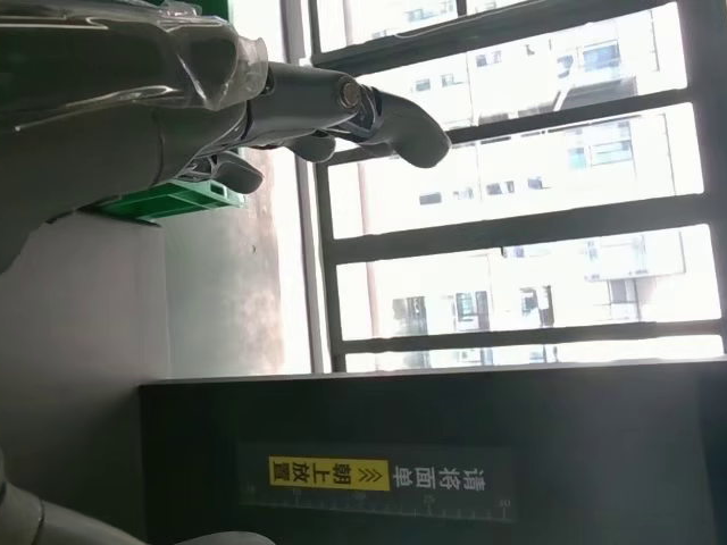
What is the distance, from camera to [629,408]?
30.6 cm

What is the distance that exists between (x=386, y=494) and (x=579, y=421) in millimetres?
135

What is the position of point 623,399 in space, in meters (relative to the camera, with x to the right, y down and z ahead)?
(0.156, 0.077, 0.307)

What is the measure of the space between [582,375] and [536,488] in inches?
3.03

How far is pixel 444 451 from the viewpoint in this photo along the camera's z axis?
1.084ft

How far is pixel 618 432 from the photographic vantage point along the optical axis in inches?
12.06

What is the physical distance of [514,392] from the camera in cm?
32.3

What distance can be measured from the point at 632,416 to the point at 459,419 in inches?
3.99

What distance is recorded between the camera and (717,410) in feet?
0.97

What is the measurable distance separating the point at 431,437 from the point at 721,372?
173mm

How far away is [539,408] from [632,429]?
0.05 metres

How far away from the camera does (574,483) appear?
1.015 feet

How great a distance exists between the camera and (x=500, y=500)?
31.9 centimetres

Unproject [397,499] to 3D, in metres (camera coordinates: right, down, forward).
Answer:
(0.022, 0.155, 0.336)

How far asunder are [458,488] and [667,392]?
13.9 centimetres

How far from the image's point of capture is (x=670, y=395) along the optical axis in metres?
0.30

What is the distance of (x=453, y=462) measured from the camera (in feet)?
1.08

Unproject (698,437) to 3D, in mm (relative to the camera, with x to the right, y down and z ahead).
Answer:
(192, 96, 296)
